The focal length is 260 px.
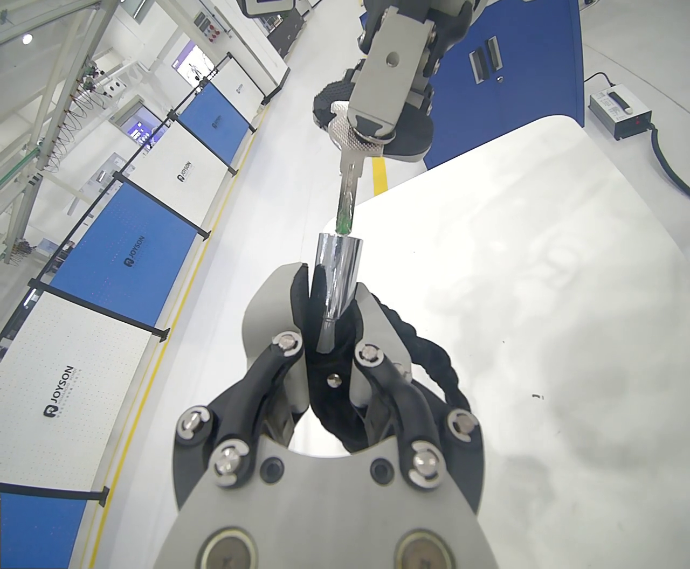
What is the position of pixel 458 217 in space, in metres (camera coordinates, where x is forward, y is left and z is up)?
(0.505, -0.254, 0.142)

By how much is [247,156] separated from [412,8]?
4878 mm

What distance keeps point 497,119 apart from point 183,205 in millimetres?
3472

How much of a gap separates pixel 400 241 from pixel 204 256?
310.4cm

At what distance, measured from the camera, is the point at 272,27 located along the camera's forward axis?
5773mm

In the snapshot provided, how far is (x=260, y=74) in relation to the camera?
16.234 ft

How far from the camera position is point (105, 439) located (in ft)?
7.21

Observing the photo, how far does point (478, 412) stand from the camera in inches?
13.13

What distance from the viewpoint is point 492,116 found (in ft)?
3.17

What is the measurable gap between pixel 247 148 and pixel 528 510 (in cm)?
534.9

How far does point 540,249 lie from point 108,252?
336.8cm

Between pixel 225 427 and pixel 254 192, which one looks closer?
pixel 225 427

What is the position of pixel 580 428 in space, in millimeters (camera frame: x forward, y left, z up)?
(265, -278, -155)

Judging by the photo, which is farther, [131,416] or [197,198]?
[197,198]

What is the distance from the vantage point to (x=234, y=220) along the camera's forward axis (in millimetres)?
3116

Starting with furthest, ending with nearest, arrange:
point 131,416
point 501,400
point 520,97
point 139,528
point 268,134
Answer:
point 268,134, point 131,416, point 139,528, point 520,97, point 501,400

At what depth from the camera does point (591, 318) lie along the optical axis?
1.006 feet

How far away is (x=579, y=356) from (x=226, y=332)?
205.7cm

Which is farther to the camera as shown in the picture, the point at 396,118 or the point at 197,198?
the point at 197,198

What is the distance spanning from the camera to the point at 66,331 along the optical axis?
2.18 meters

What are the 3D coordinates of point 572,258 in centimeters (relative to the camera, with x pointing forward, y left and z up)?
(35.2, -34.7, 4.4)

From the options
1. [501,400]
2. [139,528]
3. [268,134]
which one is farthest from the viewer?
[268,134]

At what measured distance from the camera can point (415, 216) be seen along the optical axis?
57.6 centimetres
